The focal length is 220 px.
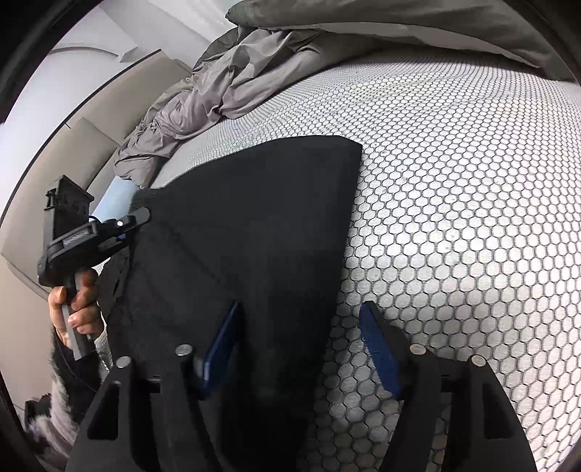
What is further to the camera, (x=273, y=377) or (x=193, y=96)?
(x=193, y=96)

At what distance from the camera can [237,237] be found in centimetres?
16.1

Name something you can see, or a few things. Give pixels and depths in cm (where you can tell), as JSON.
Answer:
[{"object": "honeycomb-patterned cover", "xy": [454, 203], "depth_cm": 12.4}, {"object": "beige headboard", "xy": [84, 145]}, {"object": "light blue pillow", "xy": [114, 200], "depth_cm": 64.8}, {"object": "crumpled grey duvet", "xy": [232, 84], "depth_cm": 47.0}]

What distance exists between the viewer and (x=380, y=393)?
9.6 cm

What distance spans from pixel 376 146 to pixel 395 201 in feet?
0.246

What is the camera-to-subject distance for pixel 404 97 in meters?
0.211

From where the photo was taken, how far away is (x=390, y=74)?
0.261 m

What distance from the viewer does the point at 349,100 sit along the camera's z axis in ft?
0.887

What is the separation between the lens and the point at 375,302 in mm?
125

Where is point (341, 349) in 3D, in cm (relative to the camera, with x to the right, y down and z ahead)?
(2.6, 5.9, 12.1)

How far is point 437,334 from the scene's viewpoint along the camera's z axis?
97 mm

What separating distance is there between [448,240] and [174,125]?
0.867 m

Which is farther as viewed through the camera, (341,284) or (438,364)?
(341,284)

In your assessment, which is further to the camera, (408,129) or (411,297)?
(408,129)

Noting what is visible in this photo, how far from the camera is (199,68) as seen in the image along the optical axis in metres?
0.684

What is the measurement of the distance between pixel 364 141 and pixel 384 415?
230 mm

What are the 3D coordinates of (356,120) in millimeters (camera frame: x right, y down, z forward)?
(72, -155, 231)
